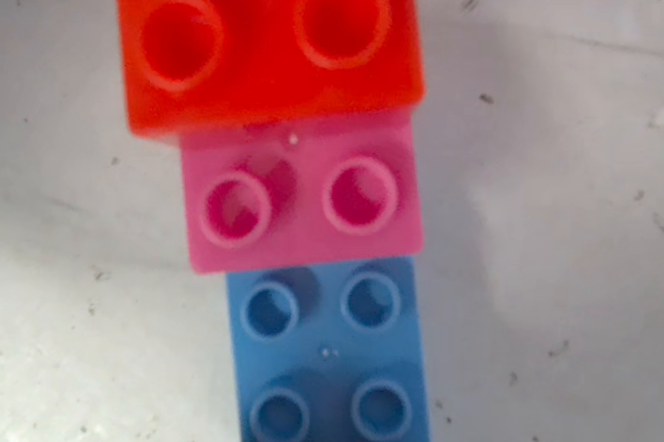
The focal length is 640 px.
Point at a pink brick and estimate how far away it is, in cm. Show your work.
Position in the image: (303, 191)
Endpoints: (187, 204), (416, 181)
Size in pixels = sqrt((416 - 187)**2 + (204 - 181)**2) = 230 px
Actual size ~ 3.0 cm
Depth = focal length * actual size / size in pixels = 640 * 3.0 / 230 = 8.3 cm
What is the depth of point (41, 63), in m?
0.13
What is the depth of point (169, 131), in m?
0.07
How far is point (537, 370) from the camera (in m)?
0.12
